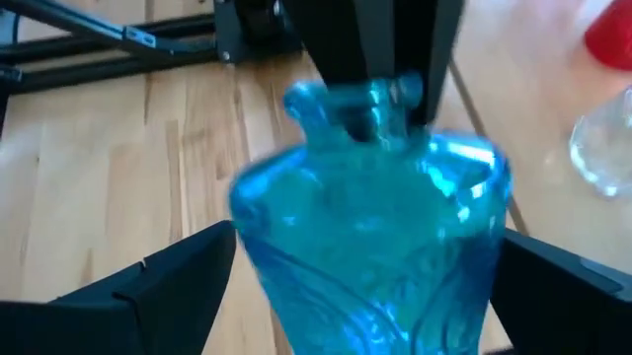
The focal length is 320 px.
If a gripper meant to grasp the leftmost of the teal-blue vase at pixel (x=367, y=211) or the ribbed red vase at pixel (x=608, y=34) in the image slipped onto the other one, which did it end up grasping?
The ribbed red vase
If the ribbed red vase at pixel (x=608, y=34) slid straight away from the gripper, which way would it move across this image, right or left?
Right
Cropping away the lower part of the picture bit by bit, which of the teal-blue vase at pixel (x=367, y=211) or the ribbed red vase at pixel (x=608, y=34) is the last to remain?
The ribbed red vase
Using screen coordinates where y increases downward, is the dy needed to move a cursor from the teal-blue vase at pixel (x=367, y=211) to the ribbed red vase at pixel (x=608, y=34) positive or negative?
Negative
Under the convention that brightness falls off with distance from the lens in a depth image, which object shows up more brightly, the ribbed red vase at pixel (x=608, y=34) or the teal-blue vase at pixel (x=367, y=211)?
The teal-blue vase
